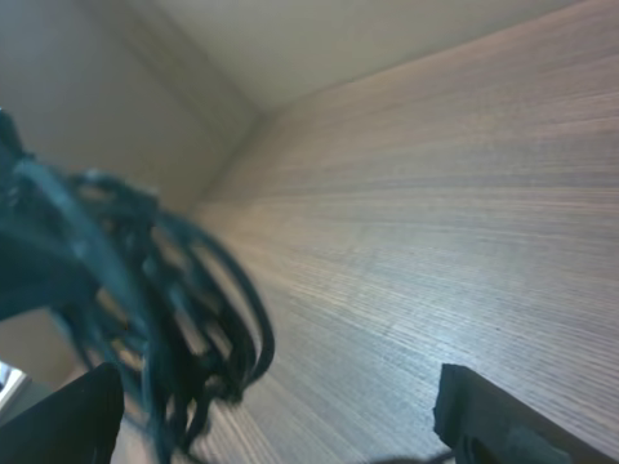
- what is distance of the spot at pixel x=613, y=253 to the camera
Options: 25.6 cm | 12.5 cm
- 25.6 cm
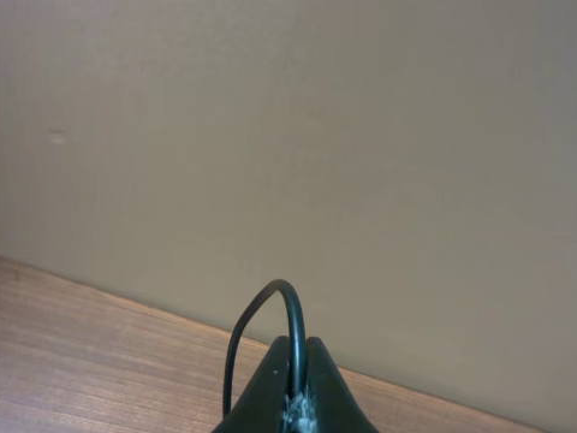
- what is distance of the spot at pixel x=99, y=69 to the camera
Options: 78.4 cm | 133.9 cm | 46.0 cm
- 46.0 cm
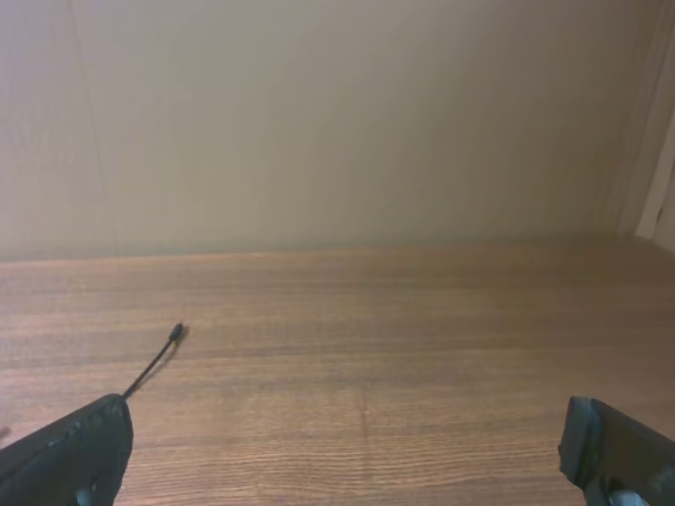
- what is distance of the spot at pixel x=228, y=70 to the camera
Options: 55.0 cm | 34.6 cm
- 55.0 cm
